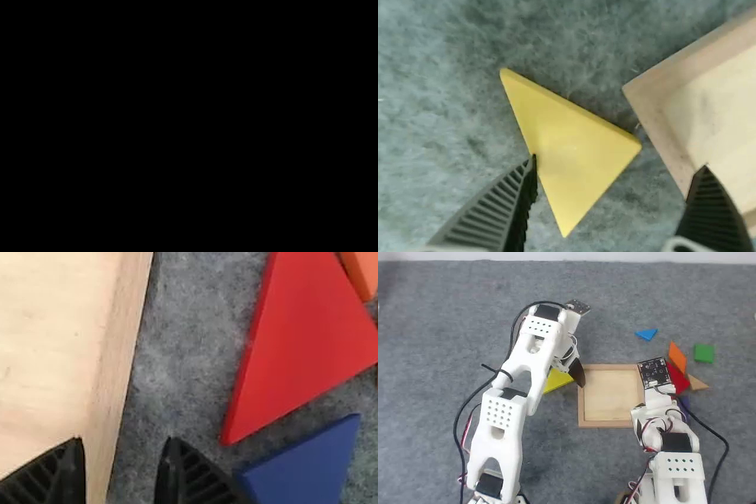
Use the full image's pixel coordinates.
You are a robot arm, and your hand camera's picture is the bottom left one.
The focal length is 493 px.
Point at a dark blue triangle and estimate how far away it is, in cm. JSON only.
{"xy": [307, 480], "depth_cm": 16.4}
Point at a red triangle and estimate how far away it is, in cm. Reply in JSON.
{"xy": [307, 321], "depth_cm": 17.2}
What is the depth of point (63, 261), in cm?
17.1
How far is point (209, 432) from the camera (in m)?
0.171
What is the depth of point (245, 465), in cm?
17.1
